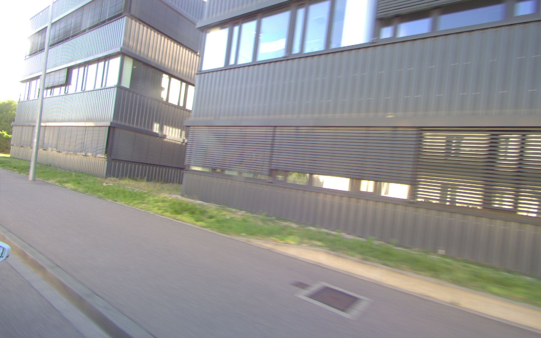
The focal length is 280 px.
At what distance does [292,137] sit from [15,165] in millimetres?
18631

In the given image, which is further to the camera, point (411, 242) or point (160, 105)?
point (160, 105)

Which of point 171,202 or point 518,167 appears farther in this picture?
point 171,202

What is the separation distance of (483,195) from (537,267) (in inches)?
55.0

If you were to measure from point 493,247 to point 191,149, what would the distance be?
8804mm

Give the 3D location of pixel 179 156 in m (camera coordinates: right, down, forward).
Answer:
(-5.63, -1.21, 17.04)

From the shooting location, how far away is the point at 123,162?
14477 mm

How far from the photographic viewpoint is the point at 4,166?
53.2 ft

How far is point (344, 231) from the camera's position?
674 centimetres

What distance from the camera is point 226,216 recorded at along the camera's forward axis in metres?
7.55

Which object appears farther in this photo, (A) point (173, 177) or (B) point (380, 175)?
(A) point (173, 177)

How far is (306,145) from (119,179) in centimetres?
1088

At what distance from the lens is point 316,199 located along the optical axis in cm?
726

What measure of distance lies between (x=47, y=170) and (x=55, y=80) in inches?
284

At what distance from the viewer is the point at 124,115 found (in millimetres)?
14197

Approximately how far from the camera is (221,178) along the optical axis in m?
9.25

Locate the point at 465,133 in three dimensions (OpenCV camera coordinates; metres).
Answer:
(4.55, -0.98, 6.54)

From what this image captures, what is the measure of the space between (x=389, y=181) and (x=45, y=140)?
70.9 feet

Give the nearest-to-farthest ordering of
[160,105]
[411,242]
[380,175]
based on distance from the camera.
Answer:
[411,242]
[380,175]
[160,105]

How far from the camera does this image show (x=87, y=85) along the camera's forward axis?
16126mm

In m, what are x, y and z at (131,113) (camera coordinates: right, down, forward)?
(-7.30, -3.19, 14.47)

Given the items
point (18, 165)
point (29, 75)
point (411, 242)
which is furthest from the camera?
point (29, 75)

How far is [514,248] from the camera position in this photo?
4988mm
